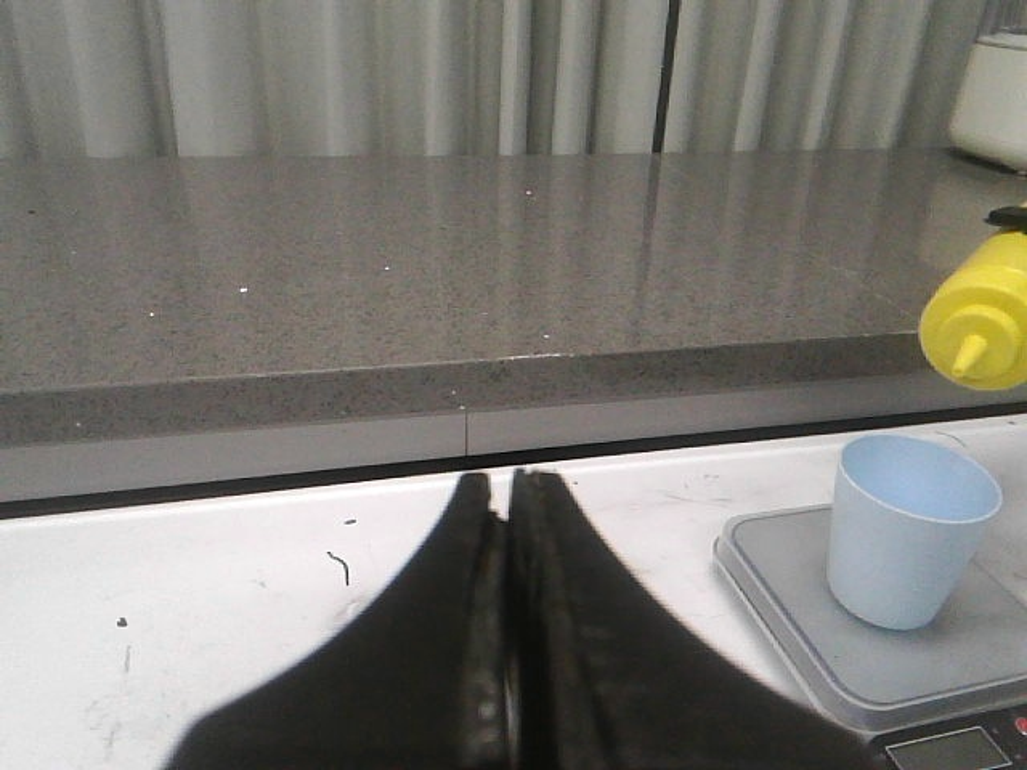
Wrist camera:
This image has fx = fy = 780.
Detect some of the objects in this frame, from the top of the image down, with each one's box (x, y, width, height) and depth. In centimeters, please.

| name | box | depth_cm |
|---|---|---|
| light blue cup | [828, 435, 173, 195] | 37.3 |
| digital kitchen scale | [714, 507, 313, 263] | 38.6 |

